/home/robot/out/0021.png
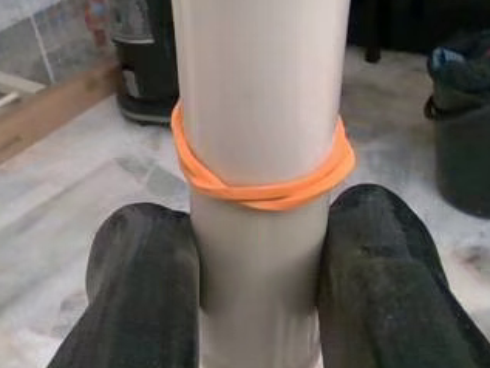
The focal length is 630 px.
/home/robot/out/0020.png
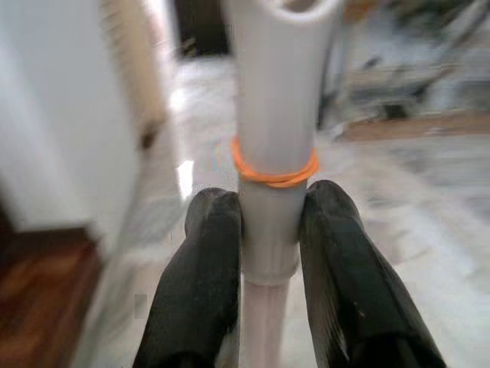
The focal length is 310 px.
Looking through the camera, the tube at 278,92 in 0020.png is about 2.7 inches away.
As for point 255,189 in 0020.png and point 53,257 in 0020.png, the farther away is point 53,257 in 0020.png.
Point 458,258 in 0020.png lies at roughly 38.5 inches from the camera.
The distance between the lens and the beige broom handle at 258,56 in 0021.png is 2.8 inches.
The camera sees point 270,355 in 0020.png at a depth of 5.3 inches.
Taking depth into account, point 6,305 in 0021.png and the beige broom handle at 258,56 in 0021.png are 46.7 inches apart.
